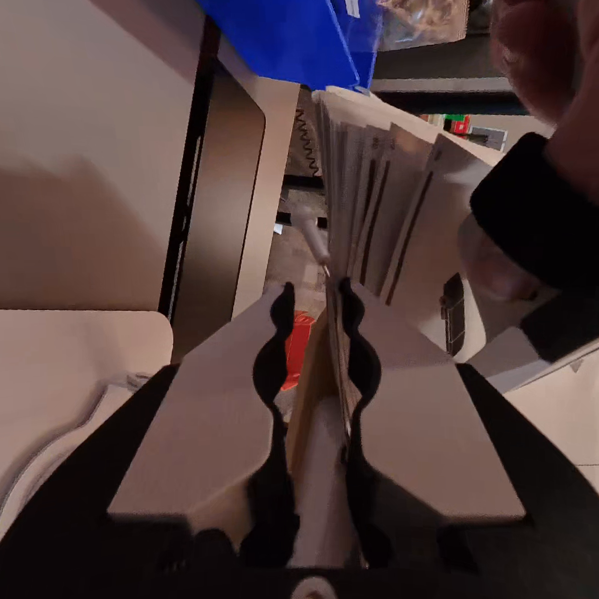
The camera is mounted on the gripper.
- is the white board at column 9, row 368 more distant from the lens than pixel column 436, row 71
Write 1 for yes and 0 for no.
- 0
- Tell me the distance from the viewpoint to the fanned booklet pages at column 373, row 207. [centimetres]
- 14.9 centimetres.
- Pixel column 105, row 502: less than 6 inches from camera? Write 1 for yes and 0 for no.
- 1
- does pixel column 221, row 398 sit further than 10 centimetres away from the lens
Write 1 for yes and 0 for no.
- 0
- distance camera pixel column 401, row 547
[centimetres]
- 5.8 centimetres.
